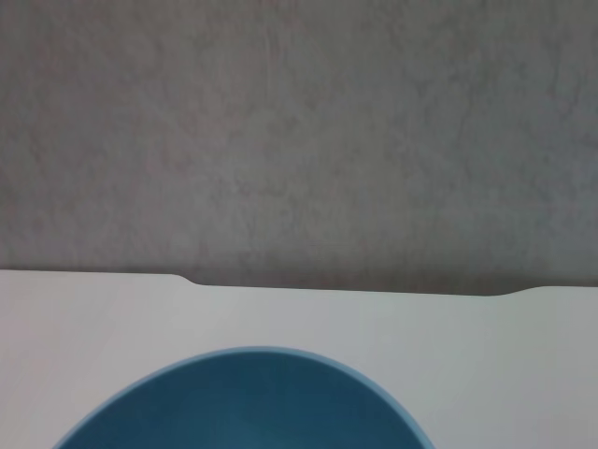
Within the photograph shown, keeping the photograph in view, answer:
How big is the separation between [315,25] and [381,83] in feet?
0.26

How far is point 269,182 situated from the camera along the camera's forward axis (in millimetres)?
595

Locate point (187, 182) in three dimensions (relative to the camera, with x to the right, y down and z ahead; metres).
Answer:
(-0.131, -0.048, 0.631)

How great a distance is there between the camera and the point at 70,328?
0.59m

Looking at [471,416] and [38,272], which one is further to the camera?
[38,272]

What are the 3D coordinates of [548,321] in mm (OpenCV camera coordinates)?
(207, 81, 488)

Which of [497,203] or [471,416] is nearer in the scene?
[471,416]

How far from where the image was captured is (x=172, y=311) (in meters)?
0.59

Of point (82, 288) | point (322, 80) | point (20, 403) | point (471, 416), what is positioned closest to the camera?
point (471, 416)

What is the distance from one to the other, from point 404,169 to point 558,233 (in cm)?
15.3

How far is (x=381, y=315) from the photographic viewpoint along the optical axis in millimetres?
527

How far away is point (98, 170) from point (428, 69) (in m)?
0.39

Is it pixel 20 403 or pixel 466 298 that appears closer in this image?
pixel 20 403

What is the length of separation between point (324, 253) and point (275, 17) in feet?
0.80

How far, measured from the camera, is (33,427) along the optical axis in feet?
1.44

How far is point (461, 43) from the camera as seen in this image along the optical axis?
19.04 inches

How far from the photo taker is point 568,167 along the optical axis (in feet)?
1.65

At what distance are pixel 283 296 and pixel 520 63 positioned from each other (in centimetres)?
31.1

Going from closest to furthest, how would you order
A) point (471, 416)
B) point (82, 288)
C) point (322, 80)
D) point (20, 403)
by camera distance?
point (471, 416), point (20, 403), point (322, 80), point (82, 288)

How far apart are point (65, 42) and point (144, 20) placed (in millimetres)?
104

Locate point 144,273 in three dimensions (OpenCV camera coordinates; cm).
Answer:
(-19.6, 5.8, 69.0)

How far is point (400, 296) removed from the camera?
55.7 cm

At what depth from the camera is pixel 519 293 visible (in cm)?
53.7
